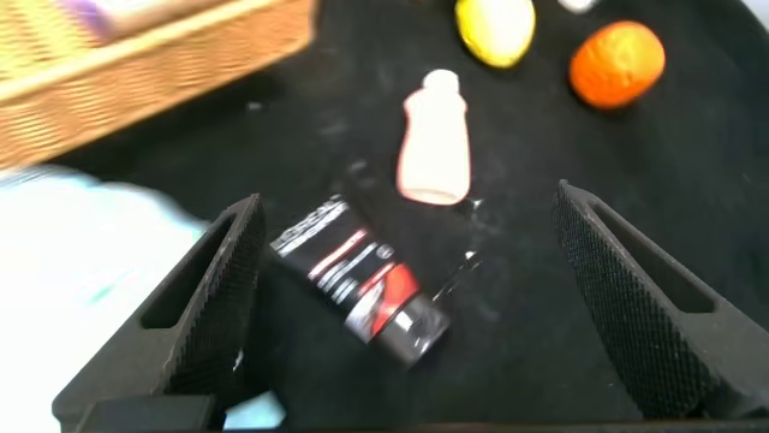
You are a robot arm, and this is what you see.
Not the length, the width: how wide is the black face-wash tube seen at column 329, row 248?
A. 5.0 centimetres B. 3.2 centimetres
A
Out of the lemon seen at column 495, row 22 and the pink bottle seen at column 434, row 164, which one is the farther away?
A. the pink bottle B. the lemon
B
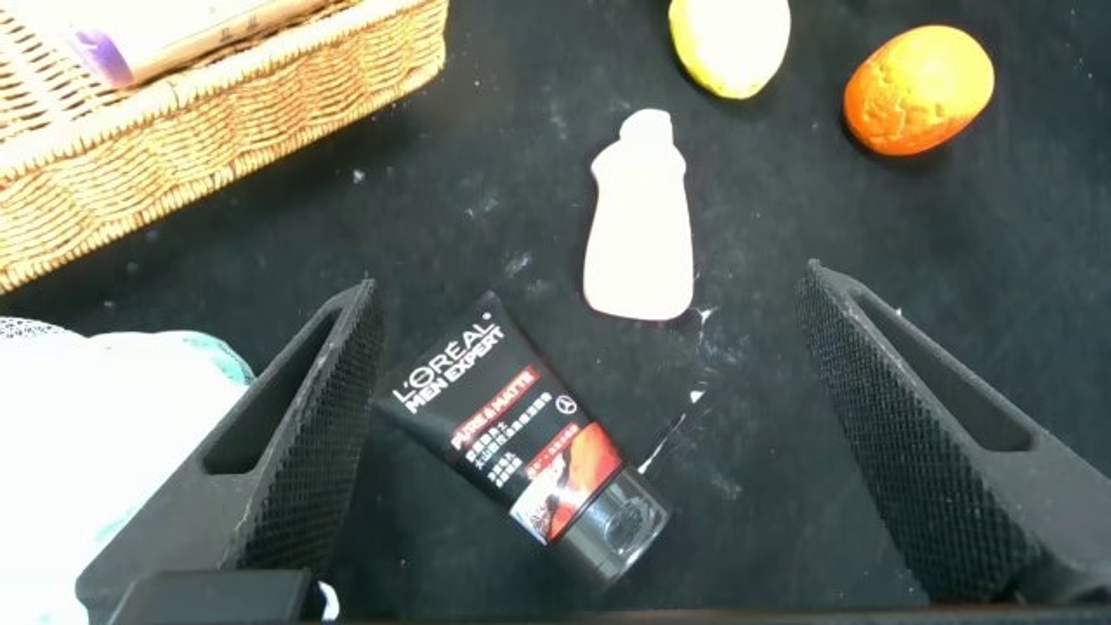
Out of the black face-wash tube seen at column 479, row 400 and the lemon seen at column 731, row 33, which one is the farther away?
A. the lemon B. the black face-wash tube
A
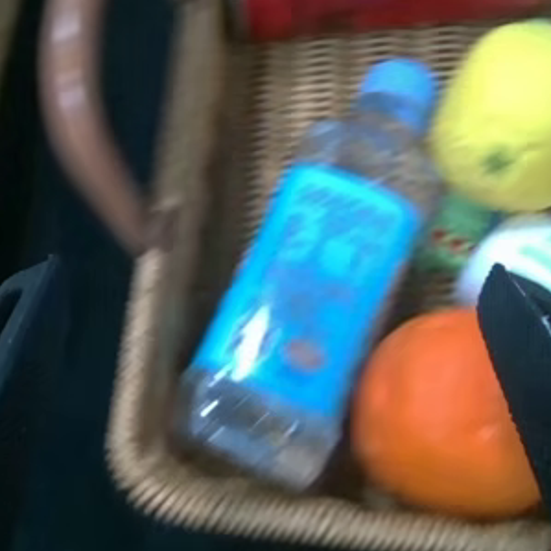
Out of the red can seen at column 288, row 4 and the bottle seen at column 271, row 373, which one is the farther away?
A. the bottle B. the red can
B
